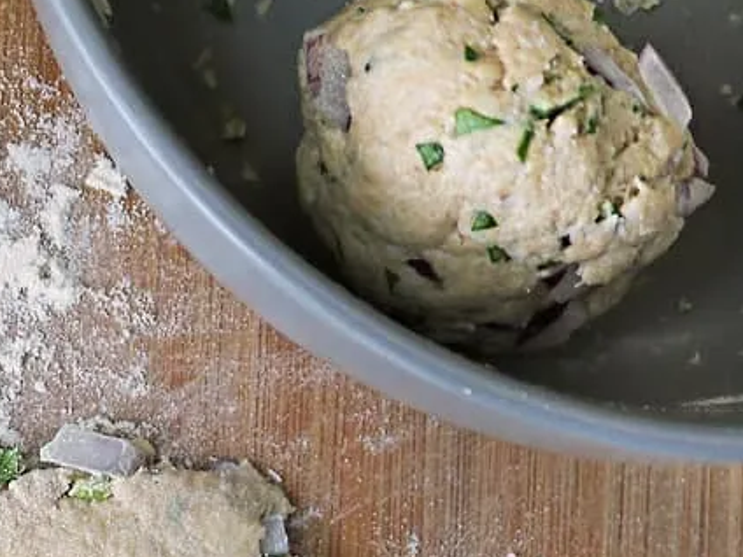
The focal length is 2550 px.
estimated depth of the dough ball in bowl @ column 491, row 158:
0.359m
